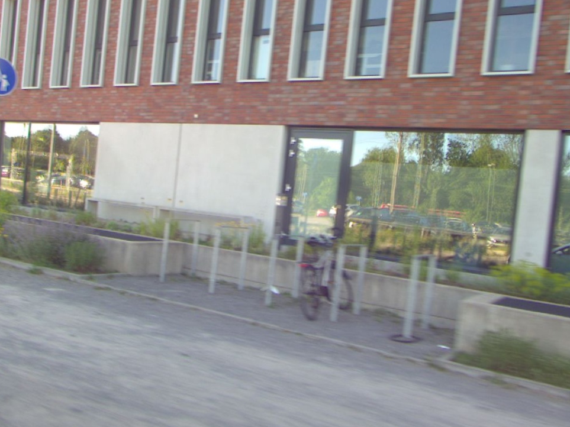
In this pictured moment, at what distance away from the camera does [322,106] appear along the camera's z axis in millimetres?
12725

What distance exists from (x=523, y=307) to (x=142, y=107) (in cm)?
1105

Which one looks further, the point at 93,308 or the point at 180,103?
the point at 180,103

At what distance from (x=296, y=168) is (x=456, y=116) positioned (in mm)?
3508

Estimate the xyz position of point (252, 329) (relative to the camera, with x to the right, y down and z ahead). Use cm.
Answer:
(-39, 130, 677)

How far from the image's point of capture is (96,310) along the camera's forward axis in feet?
21.9

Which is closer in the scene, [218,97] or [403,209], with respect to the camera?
[403,209]

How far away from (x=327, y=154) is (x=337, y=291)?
4507 millimetres

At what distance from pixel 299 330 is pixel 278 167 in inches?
264

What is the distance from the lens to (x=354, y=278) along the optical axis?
900 centimetres

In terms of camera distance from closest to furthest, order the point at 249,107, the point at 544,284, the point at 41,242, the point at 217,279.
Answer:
the point at 544,284, the point at 41,242, the point at 217,279, the point at 249,107

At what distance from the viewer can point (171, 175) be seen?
14634 millimetres

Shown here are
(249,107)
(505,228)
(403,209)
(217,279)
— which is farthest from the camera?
(249,107)

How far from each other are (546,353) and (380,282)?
9.40ft

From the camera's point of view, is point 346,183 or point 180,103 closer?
point 346,183

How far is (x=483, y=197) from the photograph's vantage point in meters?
11.3

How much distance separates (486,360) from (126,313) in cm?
399

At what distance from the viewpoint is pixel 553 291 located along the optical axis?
8030 mm

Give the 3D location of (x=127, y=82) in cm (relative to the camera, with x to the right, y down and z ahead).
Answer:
(-436, -348, 1582)

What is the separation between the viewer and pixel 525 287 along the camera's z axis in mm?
8206

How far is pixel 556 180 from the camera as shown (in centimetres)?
1057

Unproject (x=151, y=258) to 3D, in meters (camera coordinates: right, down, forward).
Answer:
(-2.28, 0.74, 9.70)

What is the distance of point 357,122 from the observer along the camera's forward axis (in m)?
12.3
